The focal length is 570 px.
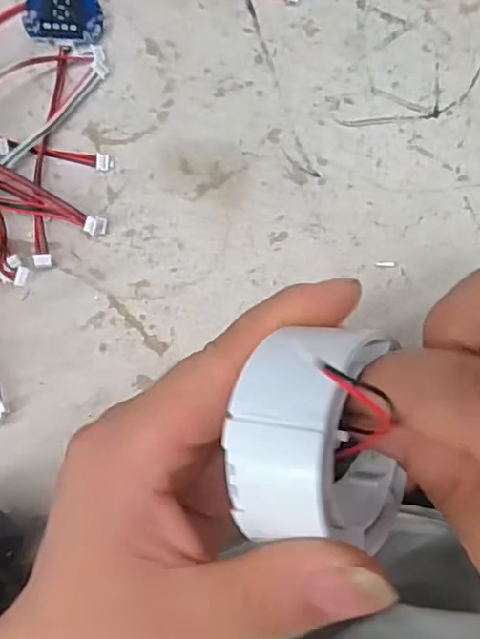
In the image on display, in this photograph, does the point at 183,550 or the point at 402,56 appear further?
the point at 402,56

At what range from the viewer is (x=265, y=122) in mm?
240

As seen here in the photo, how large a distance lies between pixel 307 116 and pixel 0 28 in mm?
124

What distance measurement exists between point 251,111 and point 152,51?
4.4cm

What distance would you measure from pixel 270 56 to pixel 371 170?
0.060m

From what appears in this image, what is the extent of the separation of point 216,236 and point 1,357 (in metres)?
0.098

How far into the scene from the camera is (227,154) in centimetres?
24.0

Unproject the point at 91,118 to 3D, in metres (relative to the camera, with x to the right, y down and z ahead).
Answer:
(-0.056, -0.076, 0.245)

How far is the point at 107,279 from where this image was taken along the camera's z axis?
0.240m

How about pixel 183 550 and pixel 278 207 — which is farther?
pixel 278 207

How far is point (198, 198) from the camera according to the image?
0.240 m

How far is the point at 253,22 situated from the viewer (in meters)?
0.244

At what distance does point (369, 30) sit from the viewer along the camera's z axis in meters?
0.240

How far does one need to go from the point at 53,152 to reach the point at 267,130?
84mm

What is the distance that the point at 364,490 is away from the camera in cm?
13.7

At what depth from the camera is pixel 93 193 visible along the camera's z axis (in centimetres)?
24.3

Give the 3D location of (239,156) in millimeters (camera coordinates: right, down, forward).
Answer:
(1, -63, 240)

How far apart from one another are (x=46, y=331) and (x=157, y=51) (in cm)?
11.8

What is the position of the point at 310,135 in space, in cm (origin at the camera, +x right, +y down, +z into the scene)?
(3.0, -7.2, 23.8)

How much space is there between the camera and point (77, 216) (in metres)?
0.235
